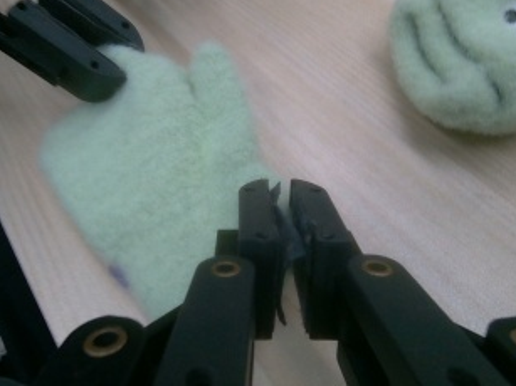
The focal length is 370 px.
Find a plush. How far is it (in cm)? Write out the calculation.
Pixel: (150, 156)
Endpoints: (91, 246), (230, 62)
Size in the image = sqrt((230 - 91)^2 + (246 - 62)^2) = 231 px
True size ≈ 7.1 cm
Depth = focal length * true size / size in the image = 370 * 7.1 / 231 = 11.4 cm
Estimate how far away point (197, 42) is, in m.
0.173
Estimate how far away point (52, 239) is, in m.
0.143
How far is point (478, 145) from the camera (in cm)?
12.6
